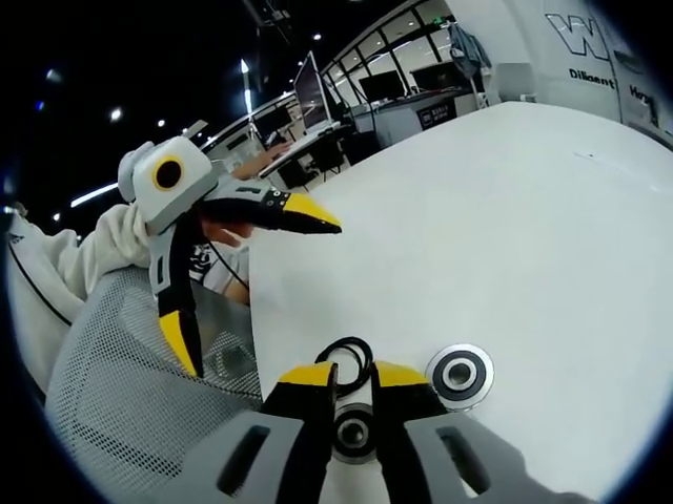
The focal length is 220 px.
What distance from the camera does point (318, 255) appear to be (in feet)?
0.966

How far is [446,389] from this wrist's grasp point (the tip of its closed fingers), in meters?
0.058

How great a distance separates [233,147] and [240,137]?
0.281 metres

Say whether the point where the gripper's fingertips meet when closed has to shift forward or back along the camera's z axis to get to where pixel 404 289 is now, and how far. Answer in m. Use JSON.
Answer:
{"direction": "forward", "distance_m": 0.066}

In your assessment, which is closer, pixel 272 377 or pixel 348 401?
pixel 348 401

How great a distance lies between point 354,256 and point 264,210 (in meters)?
0.122

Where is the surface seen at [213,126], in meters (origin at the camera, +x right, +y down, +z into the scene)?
(-2.872, -2.846, 3.540)

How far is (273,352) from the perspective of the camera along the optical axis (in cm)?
19.9

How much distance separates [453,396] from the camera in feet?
0.313

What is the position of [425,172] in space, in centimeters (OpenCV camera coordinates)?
(13.3, -14.8, 34.9)

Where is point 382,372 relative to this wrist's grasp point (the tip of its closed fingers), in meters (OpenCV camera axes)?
(0.012, -0.009, -0.031)

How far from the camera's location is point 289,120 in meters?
2.866

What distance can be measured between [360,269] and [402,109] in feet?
6.683

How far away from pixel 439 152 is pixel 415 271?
32.6cm

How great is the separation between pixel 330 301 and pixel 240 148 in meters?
5.306

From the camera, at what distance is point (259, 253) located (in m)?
0.389

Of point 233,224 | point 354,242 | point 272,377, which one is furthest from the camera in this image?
point 354,242

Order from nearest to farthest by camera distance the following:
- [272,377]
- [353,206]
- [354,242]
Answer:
[272,377] → [354,242] → [353,206]

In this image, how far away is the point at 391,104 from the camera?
1843mm

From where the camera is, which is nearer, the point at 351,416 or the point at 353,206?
the point at 351,416

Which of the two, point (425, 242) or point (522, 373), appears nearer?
point (522, 373)

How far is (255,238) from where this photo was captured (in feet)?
1.511

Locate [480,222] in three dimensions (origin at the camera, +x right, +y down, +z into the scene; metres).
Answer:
(0.141, -0.039, 0.207)

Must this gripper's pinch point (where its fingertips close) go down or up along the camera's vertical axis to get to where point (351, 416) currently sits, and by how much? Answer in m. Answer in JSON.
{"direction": "down", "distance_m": 0.032}

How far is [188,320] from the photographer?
0.420 feet

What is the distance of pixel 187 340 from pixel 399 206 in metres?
0.289

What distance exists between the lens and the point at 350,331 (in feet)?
0.598
